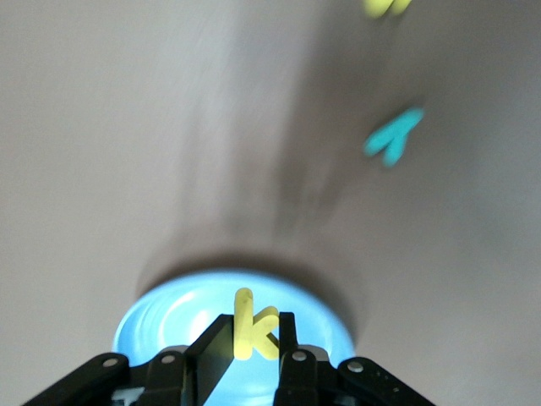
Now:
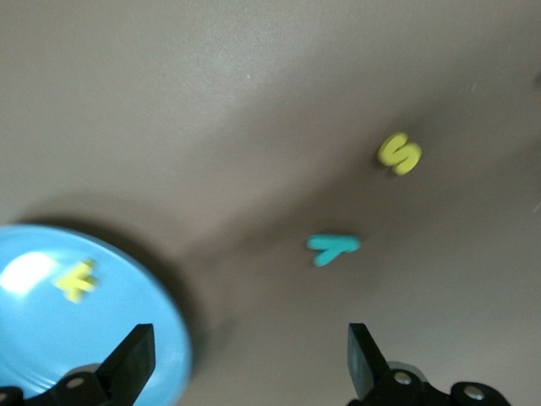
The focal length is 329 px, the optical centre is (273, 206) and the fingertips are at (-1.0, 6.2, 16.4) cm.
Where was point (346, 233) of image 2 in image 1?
[400, 110]
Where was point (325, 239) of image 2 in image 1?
[383, 132]
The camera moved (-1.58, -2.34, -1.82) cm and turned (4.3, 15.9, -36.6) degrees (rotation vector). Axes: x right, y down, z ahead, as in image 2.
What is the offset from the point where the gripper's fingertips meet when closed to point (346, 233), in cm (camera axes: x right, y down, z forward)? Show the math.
In image 1: (400, 110)
Lens distortion: small
Corrected for the turn = (400, 110) rotated by (-4.3, -15.9, 36.6) degrees = (329, 200)
Disparity in y = 200 - 233 = -33 px
Pixels from centre = 200 - 206 = -6 px
Depth = (focal length · move down - pixels from centre · move ahead) / disparity = (329 · (-2.34) - (-6) · (-1.82)) / (-33) = (-769.86 - 10.92) / (-33) = -780.78 / (-33) = 23.7 cm
Right of the camera = (x - centre x) · depth / focal length = (346 - 273) · 23.7 / 329 = 5.3 cm
Down from the camera = (y - centre y) · depth / focal length = (233 - 206) · 23.7 / 329 = 1.9 cm
Offset = (right, down, depth) - fingertips = (5.3, 1.9, 23.7) - (-1.0, 6.2, 16.4) = (6.3, -4.3, 7.3) cm
Between the fingers? no
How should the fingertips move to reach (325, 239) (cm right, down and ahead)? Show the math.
In image 1: (383, 132)
Lens distortion: small
Corrected for the turn = (383, 132) rotated by (-4.3, -15.9, 36.6) degrees = (306, 207)
Disparity in y = 207 - 239 = -32 px
Pixels from centre = 207 - 206 = 1 px
Depth = (focal length · move down - pixels from centre · move ahead) / disparity = (329 · (-2.34) - 1 · (-1.82)) / (-32) = (-769.86 - (-1.82)) / (-32) = -768.04 / (-32) = 24.0 cm
Right of the camera = (x - centre x) · depth / focal length = (325 - 273) · 24.0 / 329 = 3.8 cm
Down from the camera = (y - centre y) · depth / focal length = (239 - 206) · 24.0 / 329 = 2.4 cm
Offset = (right, down, depth) - fingertips = (3.8, 2.4, 24.0) - (-1.0, 6.2, 16.4) = (4.8, -3.8, 7.6) cm
Between the fingers? no
